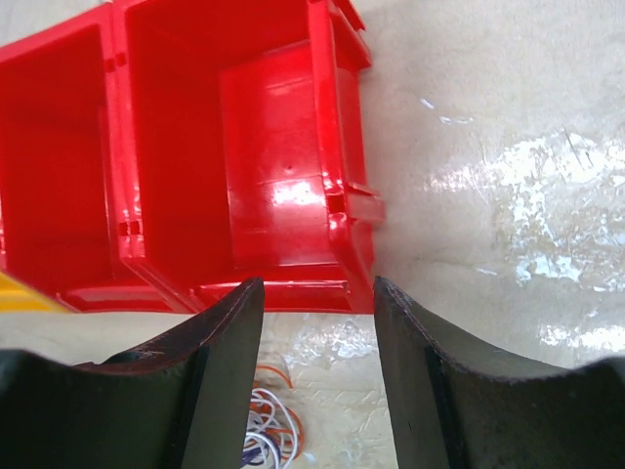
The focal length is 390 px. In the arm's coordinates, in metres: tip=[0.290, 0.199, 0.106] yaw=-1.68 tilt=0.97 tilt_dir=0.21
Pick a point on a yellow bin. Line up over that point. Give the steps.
Yellow bin: pixel (18, 297)
Where the gripper would land: (348, 279)
Error right in the picture ≈ -0.281 m
Error up in the picture ≈ -0.024 m
Picture right, in the arm's axes = (cos(yaw), sin(yaw)) = (cos(-1.68), sin(-1.68)) = (-0.109, -0.994)
Picture up, in the arm's axes = (-sin(yaw), cos(yaw)) = (0.994, -0.109)
Move = error right × picture right + error up × picture up = -0.281 × (-0.109, -0.994) + (-0.024) × (0.994, -0.109) = (0.007, 0.282) m
Goal = tip + move = (0.290, 0.199) + (0.007, 0.282) = (0.297, 0.481) m
Length of the move = √(0.007² + 0.282²) = 0.282 m
Already lined up (within 0.02 m)? 0.282 ≥ 0.02, so no
